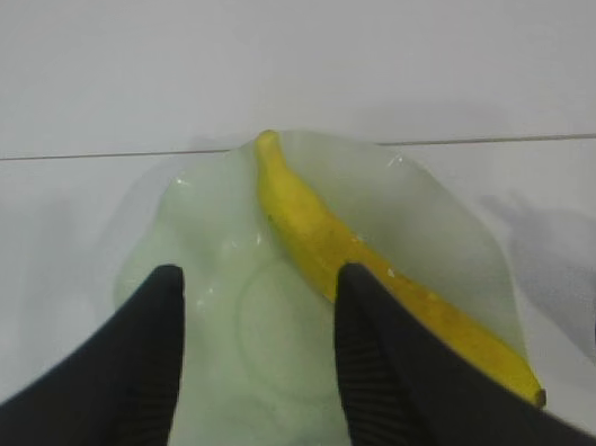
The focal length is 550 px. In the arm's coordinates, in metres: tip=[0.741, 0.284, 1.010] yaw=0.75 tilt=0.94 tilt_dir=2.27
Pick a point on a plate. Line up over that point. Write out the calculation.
Plate: pixel (429, 233)
Spot straight below the gripper: (224, 436)
Error right in the image ≈ 0.121 m
Error up in the image ≈ 0.109 m
Image right, in the arm's axes = (cos(yaw), sin(yaw)) = (cos(0.75), sin(0.75)) = (0.732, 0.682)
Image up, in the arm's axes = (-sin(yaw), cos(yaw)) = (-0.682, 0.732)
Move = error right × image right + error up × image up = 0.121 × (0.732, 0.682) + 0.109 × (-0.682, 0.732) = (0.014, 0.162) m
Goal = tip + move = (0.741, 0.284) + (0.014, 0.162) = (0.755, 0.446) m
Length of the move = √(0.014² + 0.162²) = 0.163 m
Lined up to begin with (within 0.02 m)? 0.163 ≥ 0.02, so no
